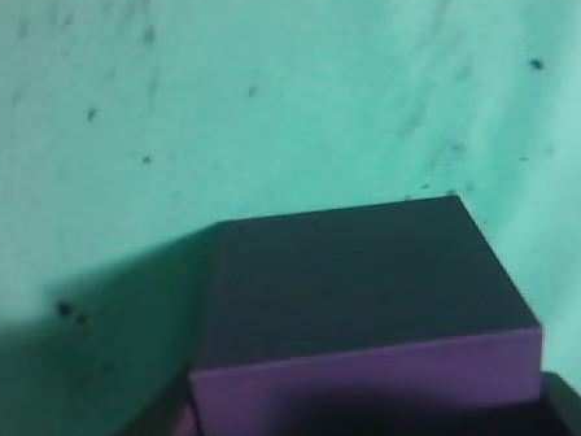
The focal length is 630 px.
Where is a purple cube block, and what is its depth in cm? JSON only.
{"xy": [368, 356], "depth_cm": 10.0}
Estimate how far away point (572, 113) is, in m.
0.153
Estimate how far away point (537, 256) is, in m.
0.169
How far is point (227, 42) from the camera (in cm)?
13.4
